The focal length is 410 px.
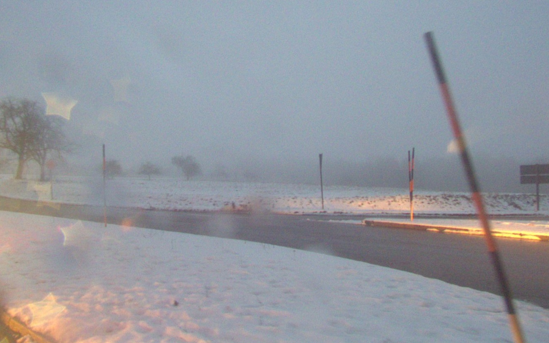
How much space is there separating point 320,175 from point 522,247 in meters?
12.6

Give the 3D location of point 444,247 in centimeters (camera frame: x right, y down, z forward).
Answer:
(370, 163, 922)

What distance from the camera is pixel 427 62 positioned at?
2360 millimetres

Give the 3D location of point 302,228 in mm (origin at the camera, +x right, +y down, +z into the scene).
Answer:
(836, 1681, 12372)

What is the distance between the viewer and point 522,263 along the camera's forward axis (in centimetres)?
739

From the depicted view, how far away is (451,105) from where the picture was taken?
2.46m

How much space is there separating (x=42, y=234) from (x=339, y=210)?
14.8m

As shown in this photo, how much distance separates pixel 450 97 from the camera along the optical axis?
246 centimetres

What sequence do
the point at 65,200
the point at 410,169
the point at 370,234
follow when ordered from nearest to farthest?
the point at 370,234 → the point at 410,169 → the point at 65,200

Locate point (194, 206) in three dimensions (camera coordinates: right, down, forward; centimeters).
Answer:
(-471, 205, 2395)

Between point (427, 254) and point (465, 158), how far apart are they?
20.8ft

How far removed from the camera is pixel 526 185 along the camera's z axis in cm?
2473

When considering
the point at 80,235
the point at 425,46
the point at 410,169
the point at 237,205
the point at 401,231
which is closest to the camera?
the point at 425,46

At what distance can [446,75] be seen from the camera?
2.46 m

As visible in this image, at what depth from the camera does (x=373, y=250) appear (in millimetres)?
8651

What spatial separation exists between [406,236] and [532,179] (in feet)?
78.5

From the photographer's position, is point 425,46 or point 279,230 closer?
point 425,46

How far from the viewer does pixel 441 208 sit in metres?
24.4

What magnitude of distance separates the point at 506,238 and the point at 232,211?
472 inches

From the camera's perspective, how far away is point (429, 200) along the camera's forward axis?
25.6 meters

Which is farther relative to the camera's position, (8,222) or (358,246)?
(8,222)

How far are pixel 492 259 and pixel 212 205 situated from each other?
1766 centimetres

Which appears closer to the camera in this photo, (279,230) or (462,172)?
(462,172)
